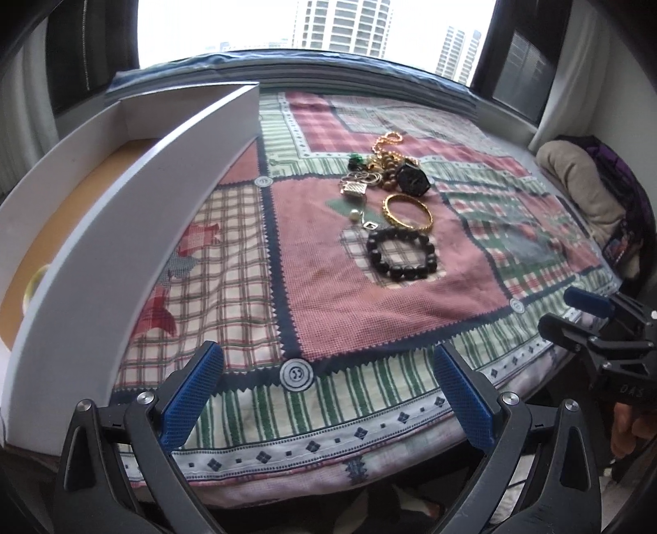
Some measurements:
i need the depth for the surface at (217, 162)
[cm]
27.0 cm
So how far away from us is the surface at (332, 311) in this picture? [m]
0.200 m
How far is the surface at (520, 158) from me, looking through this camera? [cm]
64.1 cm
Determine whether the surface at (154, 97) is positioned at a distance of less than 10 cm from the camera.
No
